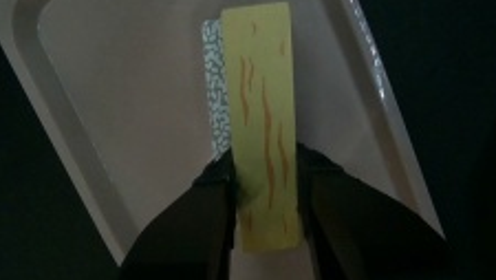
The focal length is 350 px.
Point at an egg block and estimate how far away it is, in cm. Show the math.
Position in the image: (259, 111)
Edges: (232, 129), (293, 126)
Apparent size = sqrt((293 - 232)^2 + (129 - 126)^2) = 61 px
Actual size ≈ 2.2 cm
Depth = focal length * actual size / apparent size = 350 * 2.2 / 61 = 12.6 cm
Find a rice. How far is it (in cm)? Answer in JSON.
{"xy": [214, 84], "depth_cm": 14.3}
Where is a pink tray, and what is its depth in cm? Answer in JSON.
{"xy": [122, 1], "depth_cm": 16.0}
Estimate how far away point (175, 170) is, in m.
0.171
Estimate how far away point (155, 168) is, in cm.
17.2
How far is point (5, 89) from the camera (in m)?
0.174
